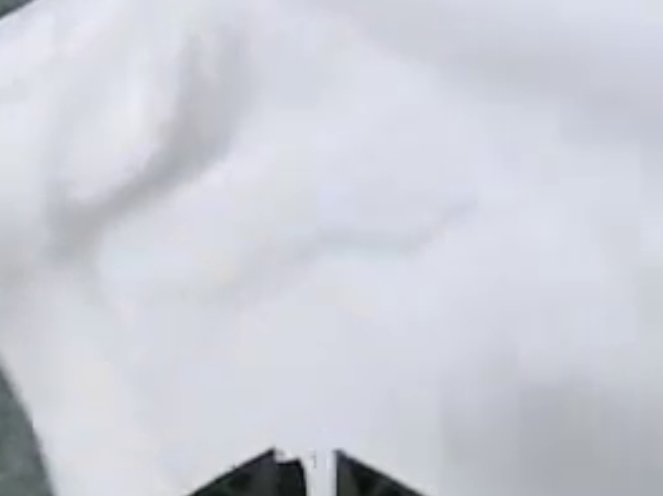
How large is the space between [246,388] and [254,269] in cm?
1.9

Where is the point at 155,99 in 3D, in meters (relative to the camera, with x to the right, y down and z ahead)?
(-0.024, -0.020, 0.162)

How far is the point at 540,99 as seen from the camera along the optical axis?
0.161 metres

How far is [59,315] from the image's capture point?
17.1cm

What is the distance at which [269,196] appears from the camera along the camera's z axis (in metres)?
0.166

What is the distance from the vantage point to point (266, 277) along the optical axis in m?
0.170

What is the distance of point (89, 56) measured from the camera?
160 mm

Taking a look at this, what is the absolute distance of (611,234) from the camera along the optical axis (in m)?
0.167

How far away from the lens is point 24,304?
17.1 centimetres

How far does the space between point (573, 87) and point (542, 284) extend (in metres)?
0.029

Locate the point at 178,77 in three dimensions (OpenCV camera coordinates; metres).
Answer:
(-0.021, -0.023, 0.161)

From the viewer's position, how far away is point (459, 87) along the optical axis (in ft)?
0.529

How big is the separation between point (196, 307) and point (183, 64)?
0.116 ft

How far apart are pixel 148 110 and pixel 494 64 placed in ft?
0.159

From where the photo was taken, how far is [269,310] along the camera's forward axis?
0.171 meters

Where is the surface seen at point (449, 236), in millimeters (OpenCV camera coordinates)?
(17, -2, 168)

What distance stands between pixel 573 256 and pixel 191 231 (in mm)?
56

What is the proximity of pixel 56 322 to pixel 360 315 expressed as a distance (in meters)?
0.045
